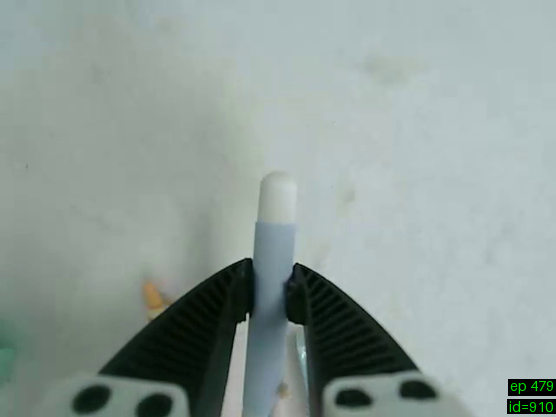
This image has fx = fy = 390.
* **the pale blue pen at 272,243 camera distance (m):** 0.129
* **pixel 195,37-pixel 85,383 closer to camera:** pixel 85,383
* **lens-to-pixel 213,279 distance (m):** 0.121
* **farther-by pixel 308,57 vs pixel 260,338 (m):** 0.039
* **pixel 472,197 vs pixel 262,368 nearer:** pixel 262,368
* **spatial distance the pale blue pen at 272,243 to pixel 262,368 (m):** 0.043
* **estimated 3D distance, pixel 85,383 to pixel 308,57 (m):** 0.145
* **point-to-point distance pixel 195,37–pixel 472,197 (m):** 0.141
